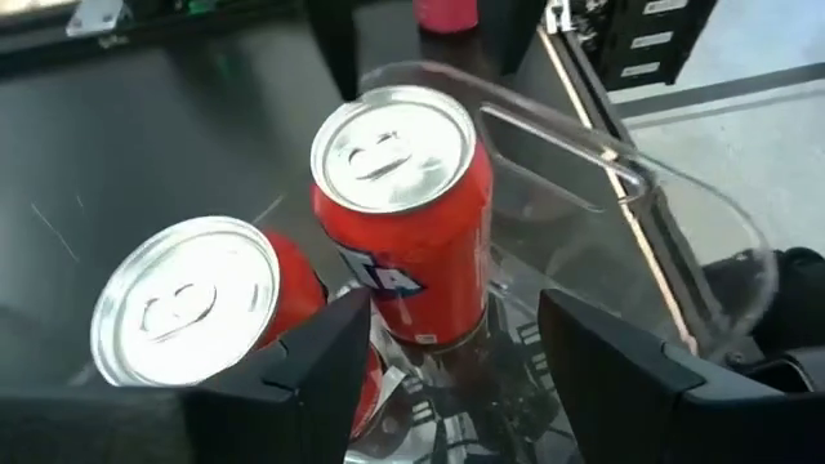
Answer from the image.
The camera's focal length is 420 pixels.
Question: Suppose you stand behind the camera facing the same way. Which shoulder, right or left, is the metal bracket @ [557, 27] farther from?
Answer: left

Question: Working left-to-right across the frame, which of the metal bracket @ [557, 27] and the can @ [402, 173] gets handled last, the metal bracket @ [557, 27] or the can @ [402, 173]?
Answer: the metal bracket

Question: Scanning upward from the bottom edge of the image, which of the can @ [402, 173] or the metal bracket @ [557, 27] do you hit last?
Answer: the metal bracket

